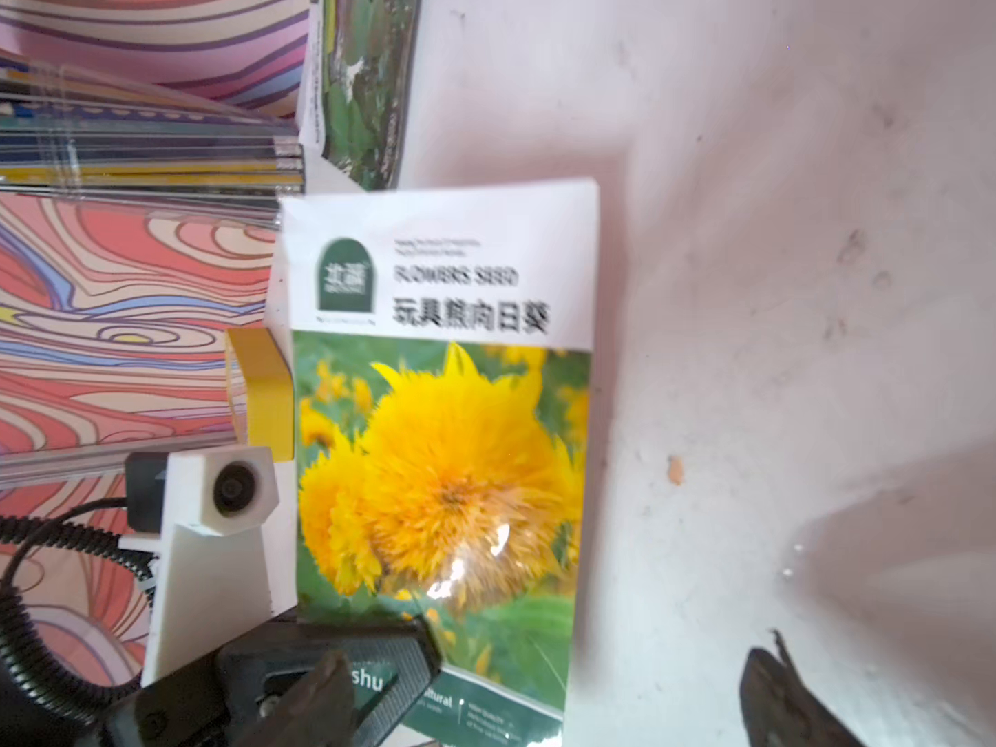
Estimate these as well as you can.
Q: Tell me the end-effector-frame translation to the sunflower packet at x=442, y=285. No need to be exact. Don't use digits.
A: Four centimetres to the left; six centimetres up; nine centimetres forward
